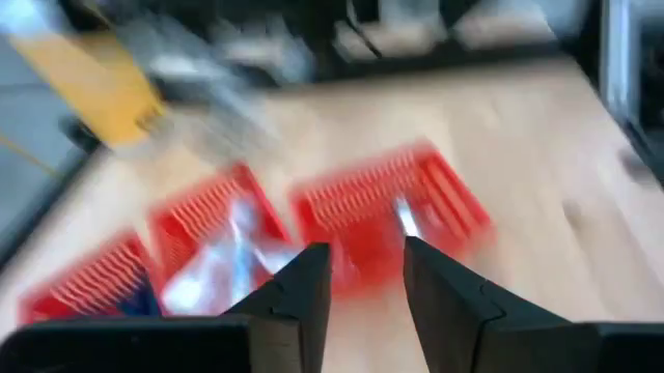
From the lens, the spot at pixel <451, 262> is about 9 cm away.
In this image, the depth of the spot at pixel <285, 124> is roughly 50 cm.
Measured from the camera, the spot at pixel <611, 90> is 40 cm away.
The depth at the spot at pixel <422, 64> is 51 cm.
In the real scene, the spot at pixel <451, 262> and the spot at pixel <611, 90> are separated by 46 cm, point to point.
Taking the spot at pixel <115, 56> as the reference, the spot at pixel <178, 116> is farther away by 13 cm.
The spot at pixel <357, 274> appears at a camera distance of 31 cm.
The Euclidean distance from the spot at pixel <115, 56> to the spot at pixel <178, 116> measures 14 cm.
